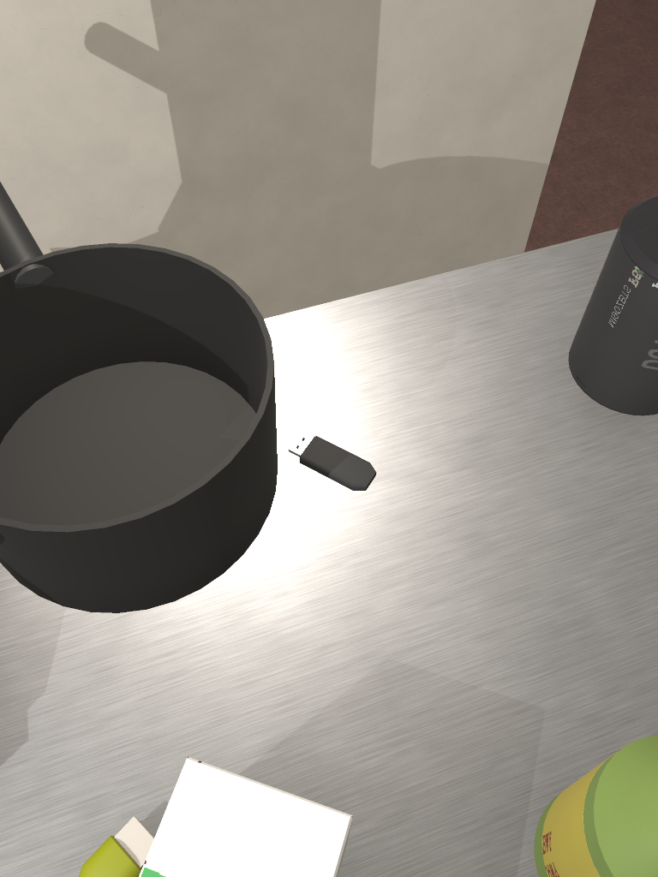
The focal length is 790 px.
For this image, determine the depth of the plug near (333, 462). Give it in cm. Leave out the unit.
44.4
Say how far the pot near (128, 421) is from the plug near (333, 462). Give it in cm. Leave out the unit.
12.4
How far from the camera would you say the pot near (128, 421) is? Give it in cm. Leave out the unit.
46.2
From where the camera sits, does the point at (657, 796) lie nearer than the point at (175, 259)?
yes
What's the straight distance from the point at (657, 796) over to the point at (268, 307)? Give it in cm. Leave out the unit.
82.7
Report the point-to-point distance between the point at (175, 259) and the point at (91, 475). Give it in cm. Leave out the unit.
13.0
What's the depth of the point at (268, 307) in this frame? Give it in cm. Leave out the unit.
100.8
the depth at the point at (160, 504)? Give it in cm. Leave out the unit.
32.8
